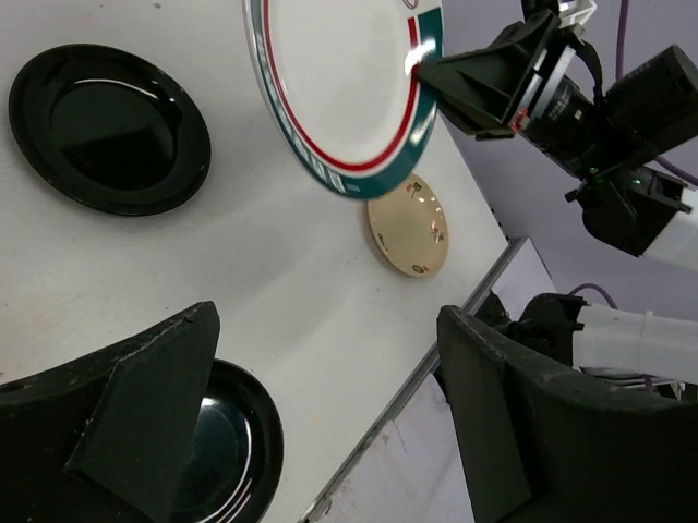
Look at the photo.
**Question:** Could you work out how far sideways the hand has to go to line up with the cream plate at (408, 218)? (in cm)
**Answer:** Measured left/right from the fingertips, the cream plate at (408, 218) sits 9.4cm right.

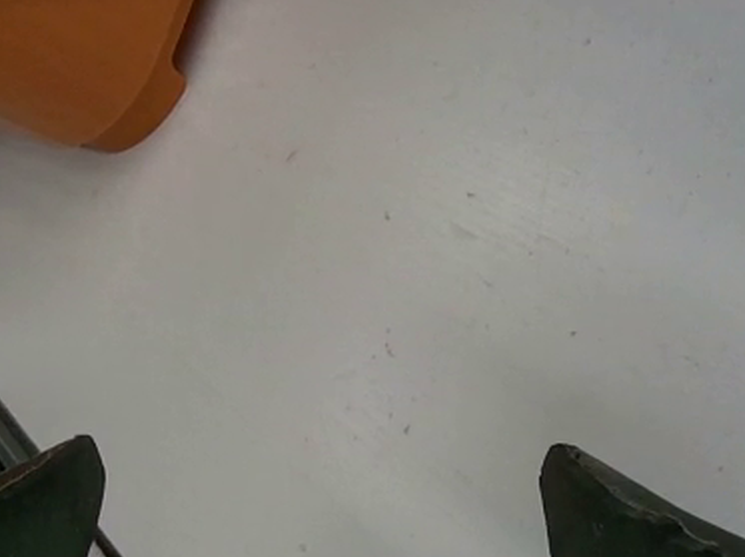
**Question:** Could you work out how far sideways the hand has to go to line up with the bin at (28, 4)? (in cm)
**Answer:** Measured left/right from the fingertips, the bin at (28, 4) sits 13.7cm left.

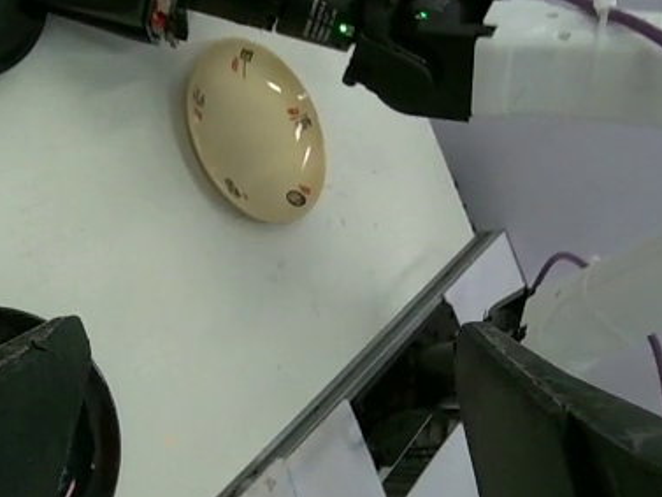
**Question:** Could you work out how far sideways the hand has to go to line up with the cream plate at (248, 109)? (in cm)
**Answer:** Measured left/right from the fingertips, the cream plate at (248, 109) sits 3.3cm left.

